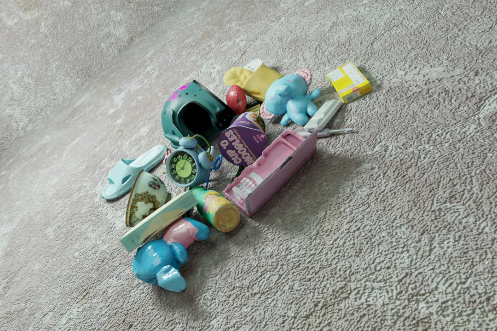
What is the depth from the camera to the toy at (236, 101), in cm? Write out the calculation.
Edges: (236, 85), (237, 114)
Real size across the view ~ 9.3 cm
Apparent size = sqrt((237 - 236)**2 + (114 - 85)**2) = 29 px
Focal length ~ 420 px
Depth = focal length * real size / apparent size = 420 * 9.3 / 29 = 134.7 cm
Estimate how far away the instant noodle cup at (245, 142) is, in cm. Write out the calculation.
Edges: (224, 157), (263, 120)
Real size across the view ~ 14.5 cm
Apparent size = sqrt((263 - 224)**2 + (157 - 120)**2) = 54 px
Depth = focal length * real size / apparent size = 420 * 14.5 / 54 = 112.8 cm
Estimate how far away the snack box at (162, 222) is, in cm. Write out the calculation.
Edges: (123, 246), (193, 195)
Real size across the view ~ 20.8 cm
Apparent size = sqrt((193 - 123)**2 + (246 - 195)**2) = 87 px
Depth = focal length * real size / apparent size = 420 * 20.8 / 87 = 100.4 cm
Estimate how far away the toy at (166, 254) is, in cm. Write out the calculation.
Edges: (191, 218), (160, 287)
Real size across the view ~ 16.9 cm
Apparent size = sqrt((191 - 160)**2 + (287 - 218)**2) = 76 px
Depth = focal length * real size / apparent size = 420 * 16.9 / 76 = 93.4 cm
